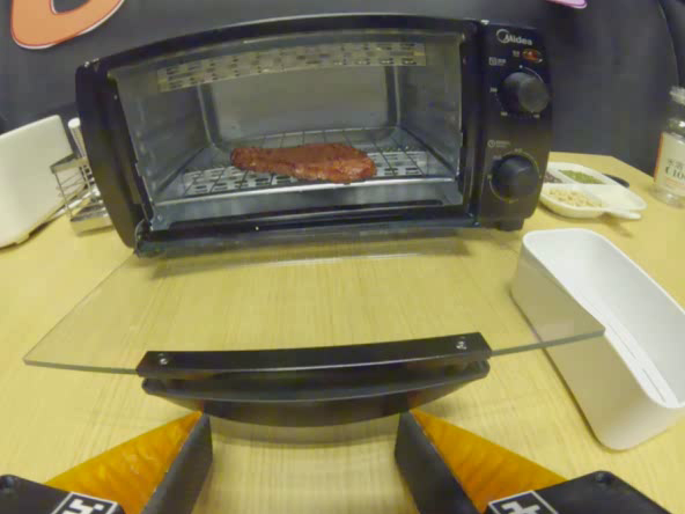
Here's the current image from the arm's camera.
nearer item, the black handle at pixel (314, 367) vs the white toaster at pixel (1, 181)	the black handle
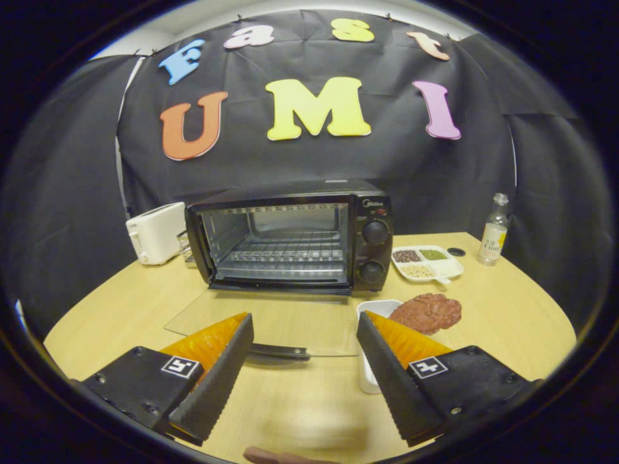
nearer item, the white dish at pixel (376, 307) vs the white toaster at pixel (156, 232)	the white dish
